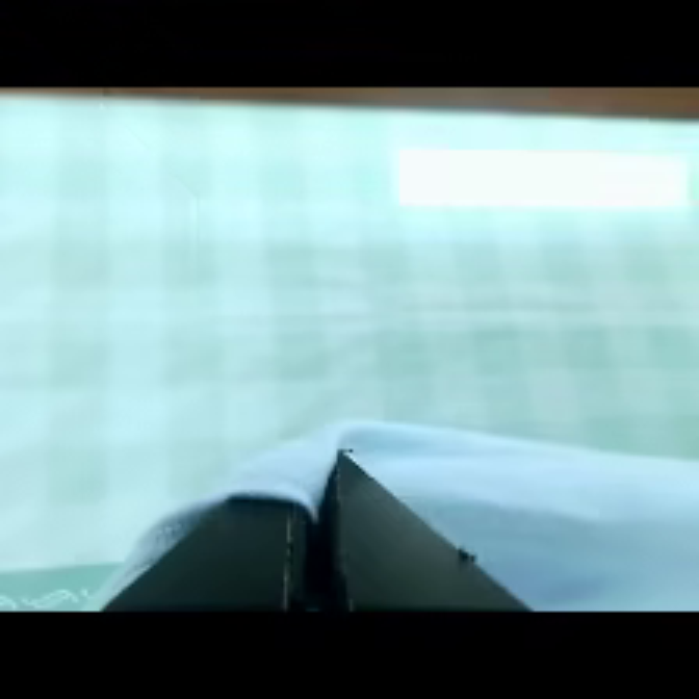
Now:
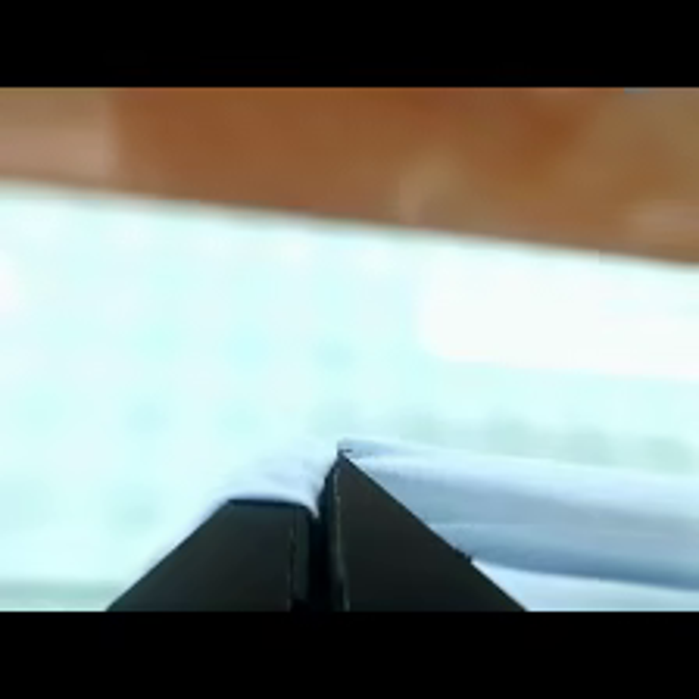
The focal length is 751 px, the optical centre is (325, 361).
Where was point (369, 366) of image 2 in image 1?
[321, 289]
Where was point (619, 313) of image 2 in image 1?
[598, 194]
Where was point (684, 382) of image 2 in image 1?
[671, 268]
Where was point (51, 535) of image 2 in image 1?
out of view
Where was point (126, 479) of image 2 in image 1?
[55, 455]
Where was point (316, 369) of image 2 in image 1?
[261, 300]
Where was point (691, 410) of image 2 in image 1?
[679, 300]
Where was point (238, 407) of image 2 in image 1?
[175, 355]
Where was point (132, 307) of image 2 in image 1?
[38, 248]
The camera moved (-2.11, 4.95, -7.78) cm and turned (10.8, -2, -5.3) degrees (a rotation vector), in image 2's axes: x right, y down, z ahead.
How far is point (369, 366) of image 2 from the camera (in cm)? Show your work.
Same point in image 1: (321, 289)
Lens distortion: small
Corrected for the turn = (321, 289) rotated by (-10.8, 2, 5.3) degrees = (347, 432)
Parallax in y = 432 − 366 = 66 px
Pixels from centre = 432 − 361 = 71 px
Depth = (focal length × move down − pixels from centre × move ahead) ÷ parallax = (751 × 4.95 − 71 × (-7.78)) ÷ 66 = (3717.45 − (-552.38)) ÷ 66 = 4269.83 ÷ 66 = 64.7 cm
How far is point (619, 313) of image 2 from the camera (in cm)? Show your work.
Same point in image 1: (598, 194)
Lens distortion: small
Corrected for the turn = (598, 194) rotated by (-10.8, 2, 5.3) degrees = (630, 364)
Parallax in y = 364 − 313 = 51 px
Pixels from centre = 364 − 361 = 3 px
Depth = (focal length × move down − pixels from centre × move ahead) ÷ parallax = (751 × 4.95 − 3 × (-7.78)) ÷ 51 = (3717.45 − (-23.34)) ÷ 51 = 3740.79 ÷ 51 = 73.3 cm
